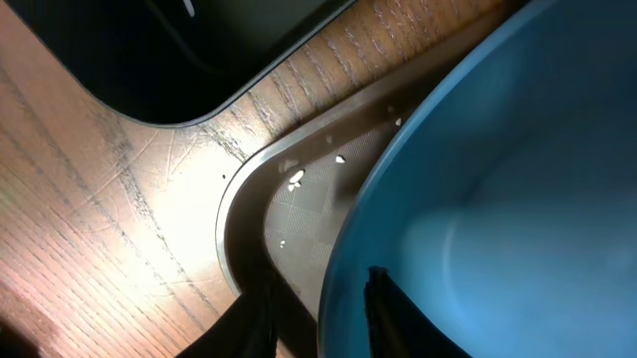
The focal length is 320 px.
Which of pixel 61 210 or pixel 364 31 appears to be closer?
pixel 364 31

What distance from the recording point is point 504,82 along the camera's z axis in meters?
0.087

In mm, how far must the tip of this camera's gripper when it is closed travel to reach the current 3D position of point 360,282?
15

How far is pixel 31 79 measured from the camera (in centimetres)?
12.3

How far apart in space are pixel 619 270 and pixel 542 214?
36 mm

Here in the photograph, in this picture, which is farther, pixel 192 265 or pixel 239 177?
pixel 192 265

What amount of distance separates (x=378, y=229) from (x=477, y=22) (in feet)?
0.228

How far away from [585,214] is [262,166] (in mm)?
110

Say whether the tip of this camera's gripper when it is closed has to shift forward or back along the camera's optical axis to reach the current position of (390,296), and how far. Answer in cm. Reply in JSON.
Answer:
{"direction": "back", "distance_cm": 1.8}

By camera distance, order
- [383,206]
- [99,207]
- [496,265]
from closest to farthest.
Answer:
[383,206]
[496,265]
[99,207]

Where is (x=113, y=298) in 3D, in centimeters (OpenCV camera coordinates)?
(-10.3, 6.2, 16.3)

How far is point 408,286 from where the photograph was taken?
11.5 centimetres

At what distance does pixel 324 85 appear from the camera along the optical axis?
11.0cm

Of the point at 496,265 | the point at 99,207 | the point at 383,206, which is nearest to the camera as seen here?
the point at 383,206

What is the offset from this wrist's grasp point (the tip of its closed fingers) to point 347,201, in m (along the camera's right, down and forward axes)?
(0.013, -0.026, 0.030)

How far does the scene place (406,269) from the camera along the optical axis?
4.41 inches

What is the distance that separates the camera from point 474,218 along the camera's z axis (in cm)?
11.1

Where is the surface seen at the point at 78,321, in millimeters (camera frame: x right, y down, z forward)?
(-128, 78, 173)

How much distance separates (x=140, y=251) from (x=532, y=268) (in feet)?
0.535

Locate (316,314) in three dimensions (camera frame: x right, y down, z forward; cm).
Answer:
(0.0, 6.3, 14.8)

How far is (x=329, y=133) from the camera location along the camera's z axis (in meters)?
0.111

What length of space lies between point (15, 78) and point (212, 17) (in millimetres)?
86

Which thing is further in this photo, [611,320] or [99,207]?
[99,207]

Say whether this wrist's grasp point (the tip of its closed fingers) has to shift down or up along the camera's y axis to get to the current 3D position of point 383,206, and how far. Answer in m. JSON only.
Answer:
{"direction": "up", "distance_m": 0.026}

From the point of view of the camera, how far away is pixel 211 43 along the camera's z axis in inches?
4.25

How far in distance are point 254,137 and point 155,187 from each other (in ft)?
0.163

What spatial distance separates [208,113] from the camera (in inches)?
2.91
